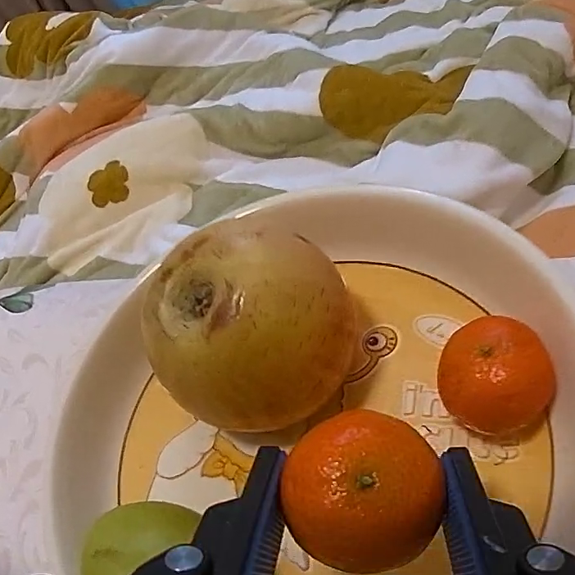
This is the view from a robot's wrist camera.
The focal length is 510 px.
Operator: Sweeping the green apple closer to the mandarin at (495, 373): fingers go on which side of the green apple, left or right, in the camera view?
Robot: Left
Operator: From the camera's perspective, is 'to the right of the mandarin at (495, 373)' a wrong description of where the green apple is?
Robot: Yes
